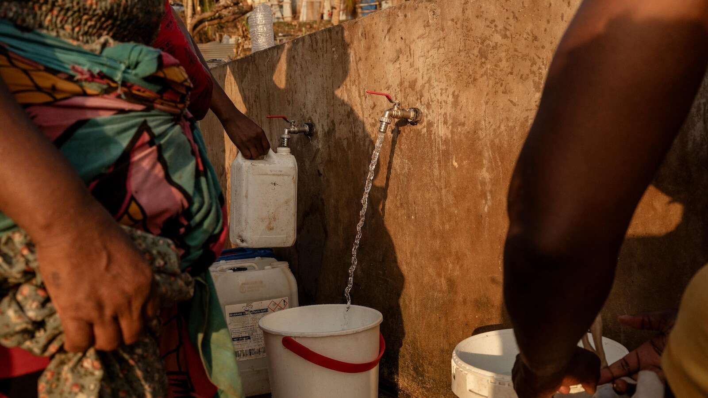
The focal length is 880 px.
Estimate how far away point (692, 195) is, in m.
1.709
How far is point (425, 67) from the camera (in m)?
2.142
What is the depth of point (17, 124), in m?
1.222
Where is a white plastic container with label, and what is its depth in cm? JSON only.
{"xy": [250, 307], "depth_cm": 236.0}
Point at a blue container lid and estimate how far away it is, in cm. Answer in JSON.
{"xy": [245, 254], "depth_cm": 264.7}
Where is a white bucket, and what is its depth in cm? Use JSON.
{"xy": [324, 351], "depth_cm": 202.4}
